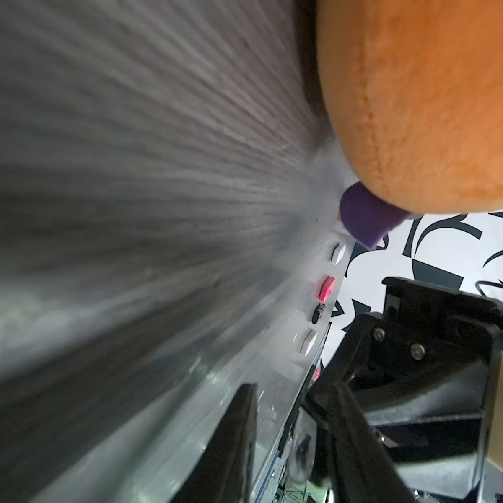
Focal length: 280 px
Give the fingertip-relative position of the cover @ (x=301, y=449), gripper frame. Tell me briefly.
About 0.00 metres to the right, 0.02 metres down and 0.00 metres back.
